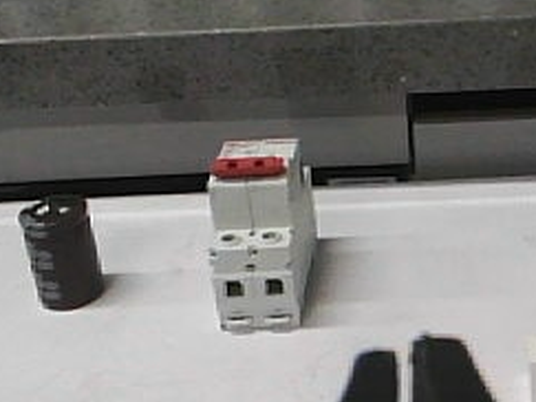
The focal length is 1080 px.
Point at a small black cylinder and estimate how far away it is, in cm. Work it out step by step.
Position in the image: (58, 233)
Edges: (48, 197), (76, 306)
Apparent size = √((76 − 48)² + (306 − 197)²) = 113 px
Actual size ≈ 5.2 cm
Depth = focal length × actual size / apparent size = 1080 × 5.2 / 113 = 49.7 cm
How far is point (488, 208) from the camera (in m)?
0.564
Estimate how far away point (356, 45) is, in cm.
55.4
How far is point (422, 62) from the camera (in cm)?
55.7
